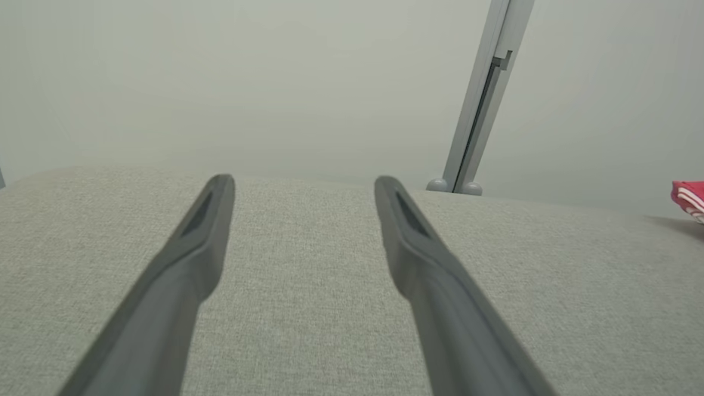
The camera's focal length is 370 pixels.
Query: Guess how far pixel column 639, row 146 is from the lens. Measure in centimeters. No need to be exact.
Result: 77 cm
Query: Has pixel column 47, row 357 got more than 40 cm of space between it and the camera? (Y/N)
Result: N
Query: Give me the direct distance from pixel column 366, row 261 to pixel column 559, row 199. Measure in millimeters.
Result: 661 mm
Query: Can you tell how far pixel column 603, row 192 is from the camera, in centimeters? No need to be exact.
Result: 82 cm
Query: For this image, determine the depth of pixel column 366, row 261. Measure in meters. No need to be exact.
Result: 0.32 m
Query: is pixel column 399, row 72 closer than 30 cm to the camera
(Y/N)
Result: N
